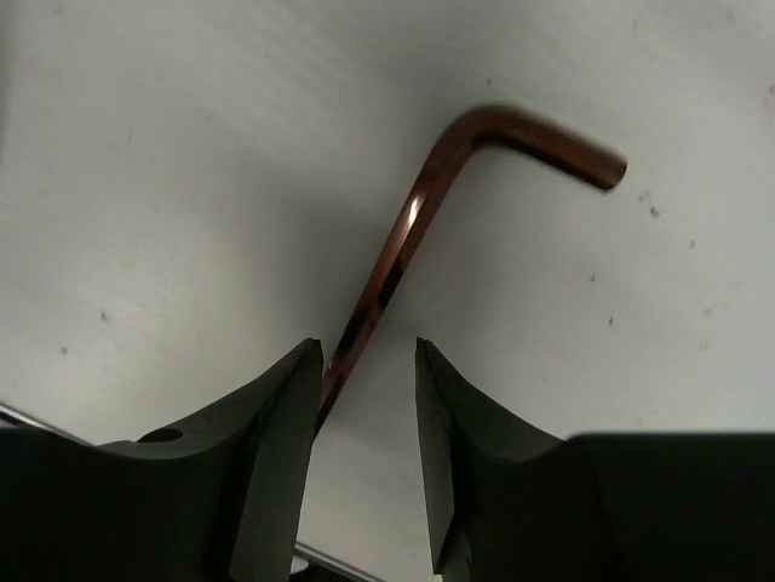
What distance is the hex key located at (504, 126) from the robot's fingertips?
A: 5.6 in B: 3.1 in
B

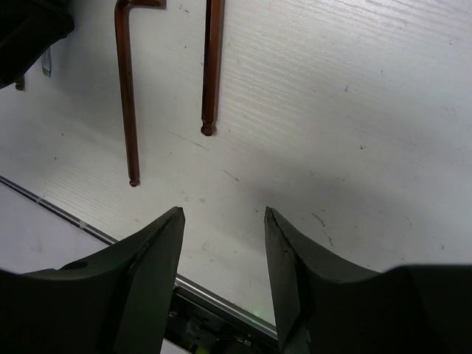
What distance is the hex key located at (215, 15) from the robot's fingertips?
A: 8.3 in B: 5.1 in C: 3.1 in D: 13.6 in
B

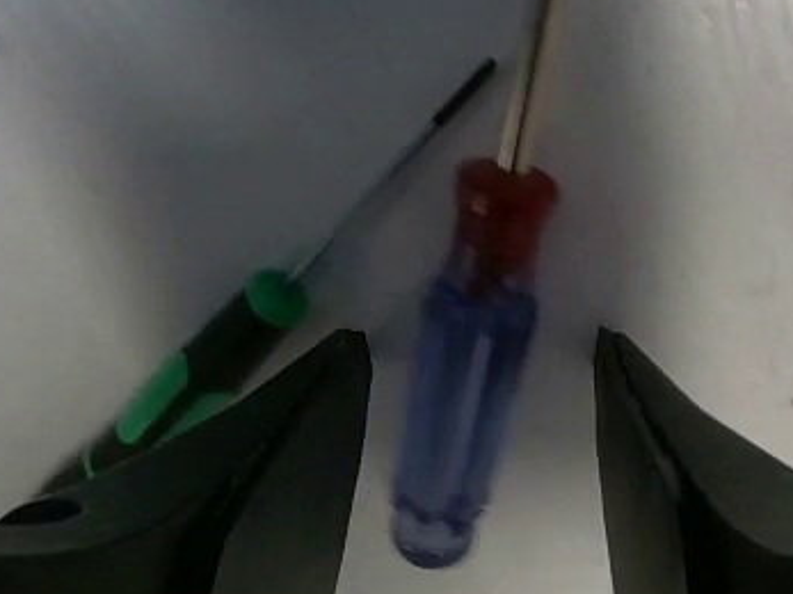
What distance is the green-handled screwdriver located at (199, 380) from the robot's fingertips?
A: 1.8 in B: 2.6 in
A

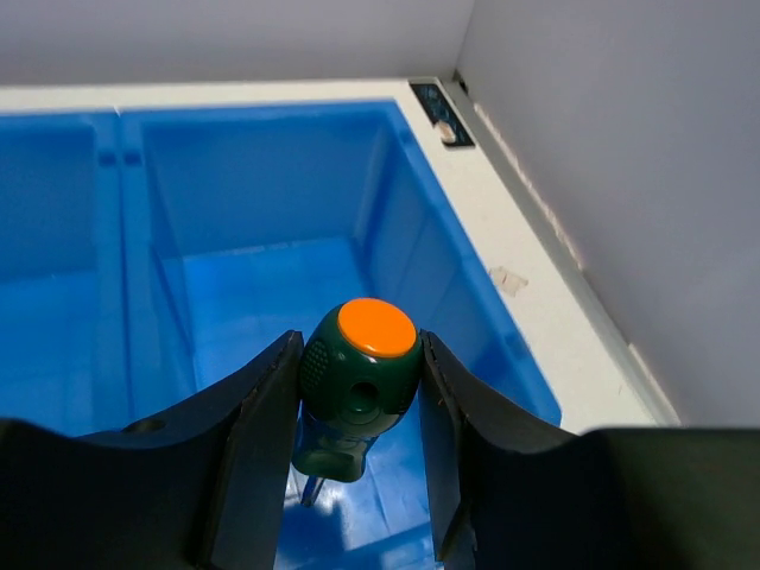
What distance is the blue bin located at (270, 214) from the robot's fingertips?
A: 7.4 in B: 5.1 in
A

